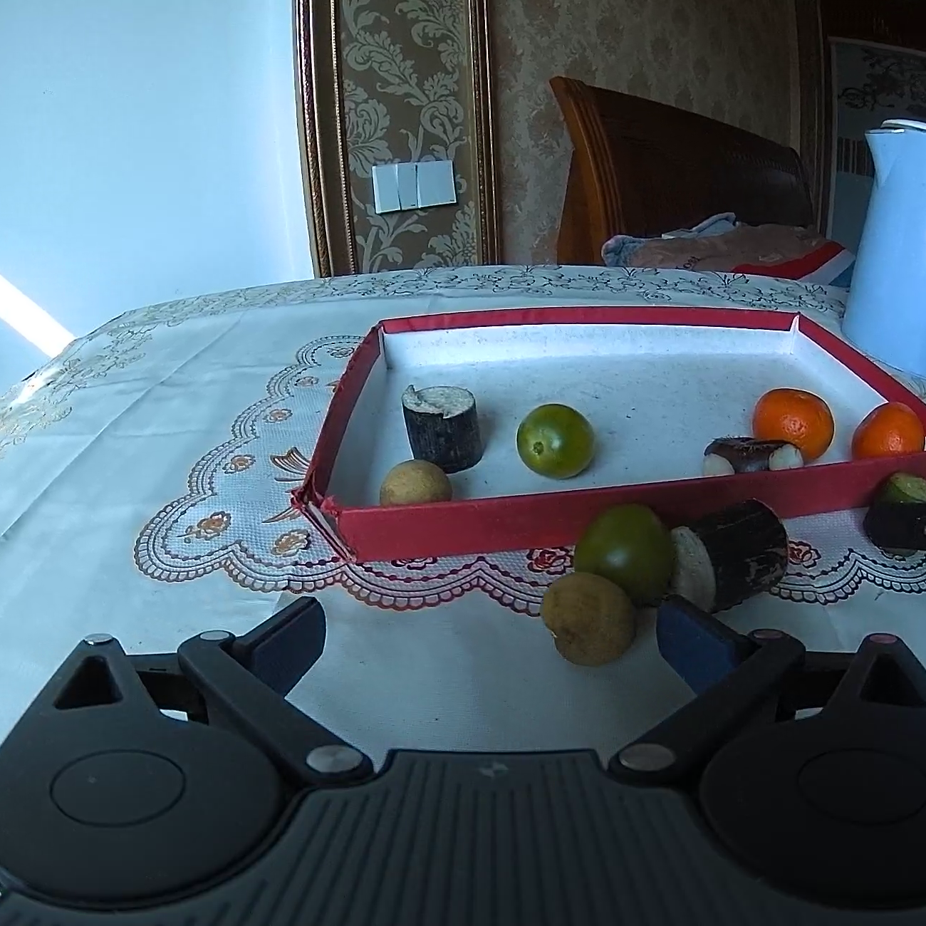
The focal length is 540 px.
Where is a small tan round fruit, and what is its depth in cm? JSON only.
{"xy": [587, 612], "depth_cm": 15.1}
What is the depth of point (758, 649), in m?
0.089
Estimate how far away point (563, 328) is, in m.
0.346
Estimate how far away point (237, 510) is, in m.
0.230
